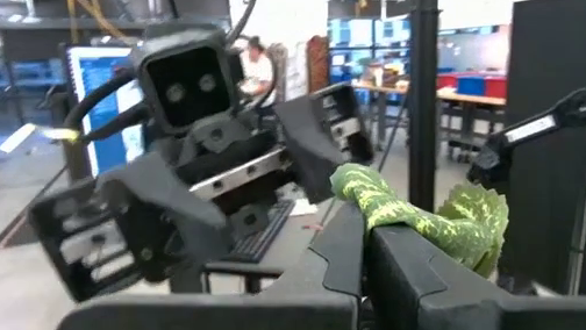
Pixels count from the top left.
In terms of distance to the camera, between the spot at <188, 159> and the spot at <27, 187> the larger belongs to the spot at <27, 187>.
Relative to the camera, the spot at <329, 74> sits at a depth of 17 ft.
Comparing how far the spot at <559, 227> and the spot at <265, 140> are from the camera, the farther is the spot at <559, 227>.
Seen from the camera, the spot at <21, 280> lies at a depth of 10 ft.
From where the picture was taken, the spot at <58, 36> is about 17 ft away.
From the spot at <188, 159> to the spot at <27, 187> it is 19 ft.
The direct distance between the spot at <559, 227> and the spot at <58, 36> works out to 19 ft.
